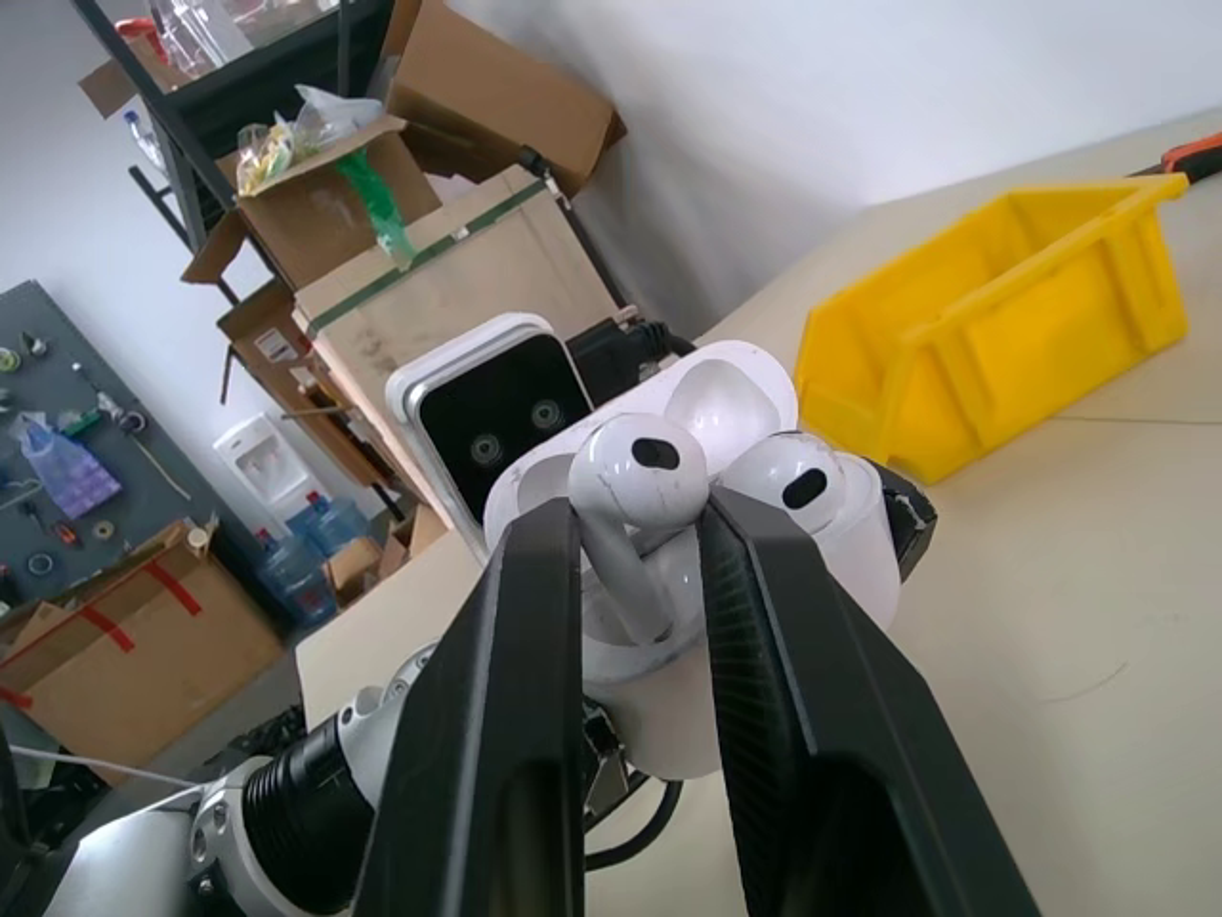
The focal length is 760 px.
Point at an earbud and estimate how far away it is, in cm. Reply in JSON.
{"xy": [638, 472], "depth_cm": 9.4}
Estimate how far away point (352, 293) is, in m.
0.92
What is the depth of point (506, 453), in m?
0.20
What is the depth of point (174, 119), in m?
1.03
